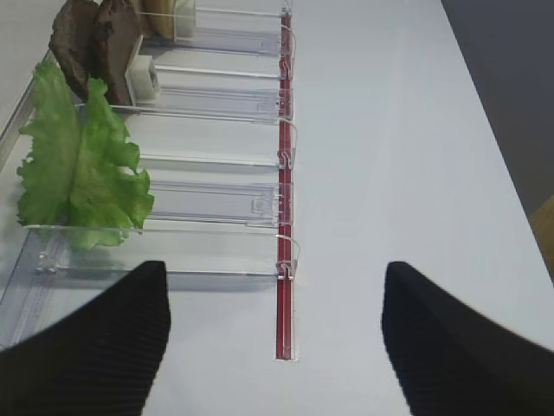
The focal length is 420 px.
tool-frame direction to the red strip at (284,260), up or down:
down
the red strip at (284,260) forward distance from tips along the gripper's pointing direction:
16.9cm
